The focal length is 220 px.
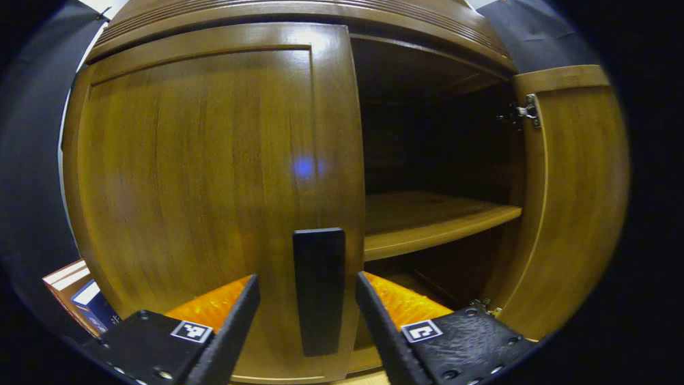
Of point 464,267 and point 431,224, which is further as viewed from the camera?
point 464,267

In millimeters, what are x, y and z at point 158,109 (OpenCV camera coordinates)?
(-125, -64, 100)

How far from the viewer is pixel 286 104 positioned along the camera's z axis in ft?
0.415

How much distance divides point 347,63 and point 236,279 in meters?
0.196

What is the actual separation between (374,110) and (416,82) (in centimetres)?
21.9

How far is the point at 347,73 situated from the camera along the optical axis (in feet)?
0.435

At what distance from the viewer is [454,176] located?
37.2 centimetres

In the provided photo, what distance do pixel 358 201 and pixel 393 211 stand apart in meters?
0.144

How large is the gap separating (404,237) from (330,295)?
84mm

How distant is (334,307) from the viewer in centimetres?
14.0

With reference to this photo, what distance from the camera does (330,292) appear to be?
0.451 feet

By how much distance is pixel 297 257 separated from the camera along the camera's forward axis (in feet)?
0.427

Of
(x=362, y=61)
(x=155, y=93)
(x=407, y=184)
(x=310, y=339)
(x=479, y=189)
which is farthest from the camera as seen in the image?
(x=407, y=184)

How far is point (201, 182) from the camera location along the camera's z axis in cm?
11.9

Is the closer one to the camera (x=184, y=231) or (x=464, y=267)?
(x=184, y=231)

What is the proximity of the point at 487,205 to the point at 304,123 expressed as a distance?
0.279 metres

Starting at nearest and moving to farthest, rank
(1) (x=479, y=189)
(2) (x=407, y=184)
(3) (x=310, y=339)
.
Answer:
1. (3) (x=310, y=339)
2. (1) (x=479, y=189)
3. (2) (x=407, y=184)

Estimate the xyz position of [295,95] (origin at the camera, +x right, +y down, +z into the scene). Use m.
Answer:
(-0.028, -0.071, 0.127)

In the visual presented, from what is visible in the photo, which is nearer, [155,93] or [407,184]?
[155,93]

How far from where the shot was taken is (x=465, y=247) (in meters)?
0.353

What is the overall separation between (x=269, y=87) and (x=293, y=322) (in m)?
0.207

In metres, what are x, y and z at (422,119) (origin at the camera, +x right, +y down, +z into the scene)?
(0.187, -0.181, 0.445)

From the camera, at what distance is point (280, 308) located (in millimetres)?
147
